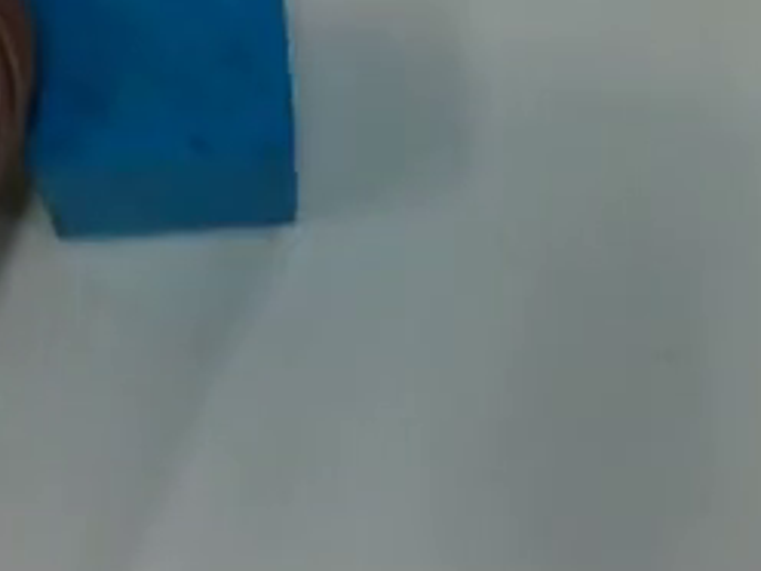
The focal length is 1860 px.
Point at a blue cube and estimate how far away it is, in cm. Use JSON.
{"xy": [164, 78], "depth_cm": 34.7}
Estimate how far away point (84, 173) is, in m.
0.347
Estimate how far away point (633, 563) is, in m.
0.374
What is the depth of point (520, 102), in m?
0.404
